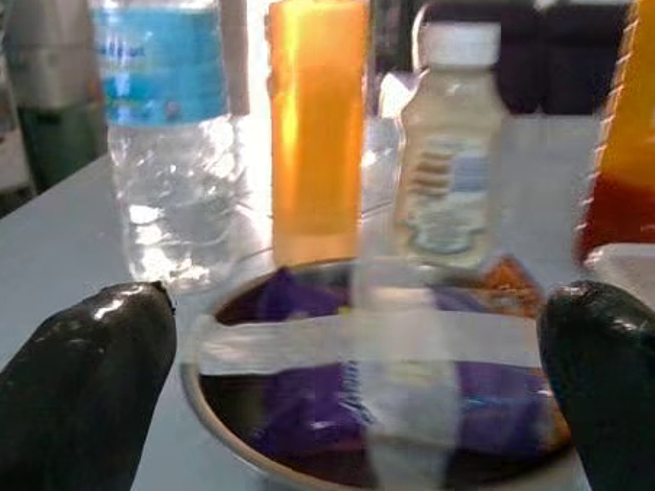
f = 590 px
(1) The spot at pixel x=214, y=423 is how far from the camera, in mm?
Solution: 179
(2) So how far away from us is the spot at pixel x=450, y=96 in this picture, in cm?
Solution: 30.9
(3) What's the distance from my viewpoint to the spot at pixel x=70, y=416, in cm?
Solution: 6.2
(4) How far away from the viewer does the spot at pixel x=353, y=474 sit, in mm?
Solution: 192
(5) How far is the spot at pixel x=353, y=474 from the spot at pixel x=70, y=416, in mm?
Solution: 147
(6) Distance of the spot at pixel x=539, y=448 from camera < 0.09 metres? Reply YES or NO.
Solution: NO
